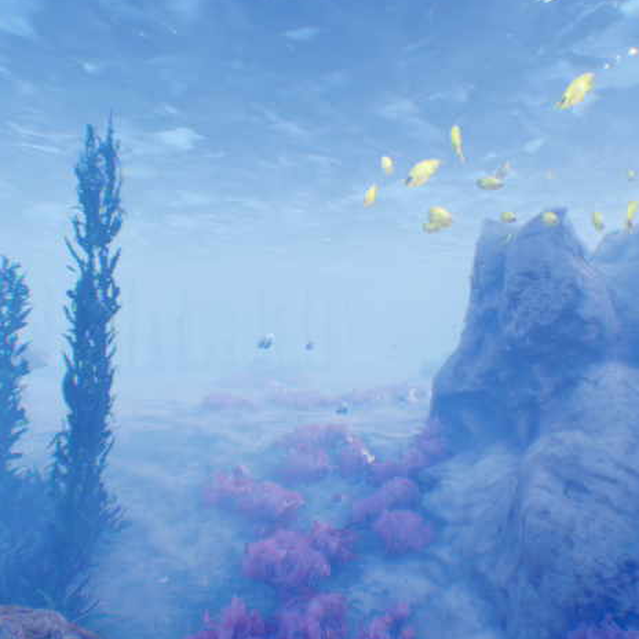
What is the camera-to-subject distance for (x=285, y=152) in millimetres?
22156

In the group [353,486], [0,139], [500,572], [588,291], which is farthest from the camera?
[0,139]

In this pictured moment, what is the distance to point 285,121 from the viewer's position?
18880 millimetres

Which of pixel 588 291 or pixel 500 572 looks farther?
pixel 588 291

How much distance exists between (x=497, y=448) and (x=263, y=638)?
6.36 metres

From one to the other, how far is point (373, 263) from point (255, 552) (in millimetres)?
50713

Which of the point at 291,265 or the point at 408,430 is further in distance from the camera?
the point at 291,265

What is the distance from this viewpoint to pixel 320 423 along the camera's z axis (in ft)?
56.7

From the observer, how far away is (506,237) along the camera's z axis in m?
11.0

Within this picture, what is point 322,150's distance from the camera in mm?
21898

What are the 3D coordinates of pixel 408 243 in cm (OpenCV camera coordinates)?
(923, -802, 4445)

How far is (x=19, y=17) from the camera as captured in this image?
1275 centimetres

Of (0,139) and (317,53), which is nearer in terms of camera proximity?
(317,53)

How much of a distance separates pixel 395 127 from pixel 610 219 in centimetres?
2569

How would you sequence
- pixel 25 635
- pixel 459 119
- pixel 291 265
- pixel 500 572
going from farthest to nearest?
pixel 291 265 → pixel 459 119 → pixel 500 572 → pixel 25 635

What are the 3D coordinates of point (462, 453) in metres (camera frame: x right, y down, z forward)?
(3.76, 3.45, 11.74)

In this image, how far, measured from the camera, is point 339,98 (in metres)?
16.8

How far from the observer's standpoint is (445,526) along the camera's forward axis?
9.91 meters

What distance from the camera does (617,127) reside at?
737 inches

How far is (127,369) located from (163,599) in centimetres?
3681

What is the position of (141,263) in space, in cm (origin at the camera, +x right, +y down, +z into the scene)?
(-2331, -761, 5880)

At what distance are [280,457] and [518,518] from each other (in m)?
8.03

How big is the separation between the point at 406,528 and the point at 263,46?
47.3ft
